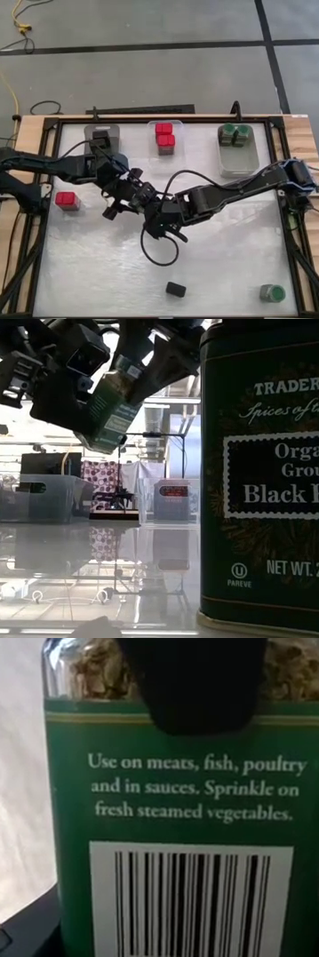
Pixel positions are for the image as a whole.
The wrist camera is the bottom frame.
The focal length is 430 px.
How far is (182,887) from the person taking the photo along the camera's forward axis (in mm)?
64

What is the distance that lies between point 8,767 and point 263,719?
0.237 meters

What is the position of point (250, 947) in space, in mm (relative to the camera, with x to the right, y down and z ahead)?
(14, 23, 66)

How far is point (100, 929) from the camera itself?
6.7 centimetres

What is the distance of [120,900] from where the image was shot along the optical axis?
6.5cm

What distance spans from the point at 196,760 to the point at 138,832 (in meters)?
0.013

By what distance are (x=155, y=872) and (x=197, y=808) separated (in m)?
0.012

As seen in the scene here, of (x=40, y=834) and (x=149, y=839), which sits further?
(x=40, y=834)

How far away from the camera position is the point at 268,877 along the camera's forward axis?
6.3 centimetres

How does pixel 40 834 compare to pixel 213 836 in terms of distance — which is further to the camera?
pixel 40 834

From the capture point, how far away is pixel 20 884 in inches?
8.86

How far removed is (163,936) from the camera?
66mm

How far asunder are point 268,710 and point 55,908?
0.173 feet

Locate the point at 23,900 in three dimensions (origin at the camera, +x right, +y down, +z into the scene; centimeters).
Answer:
(-7.2, 5.4, 22.0)

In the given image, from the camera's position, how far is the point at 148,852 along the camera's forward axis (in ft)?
0.206

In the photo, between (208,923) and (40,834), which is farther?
(40,834)

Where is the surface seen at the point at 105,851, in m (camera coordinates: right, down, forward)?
(-0.008, 0.008, 0.063)

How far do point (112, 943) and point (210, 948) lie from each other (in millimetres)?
16

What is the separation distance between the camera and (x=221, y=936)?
0.216ft

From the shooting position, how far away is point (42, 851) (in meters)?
0.236
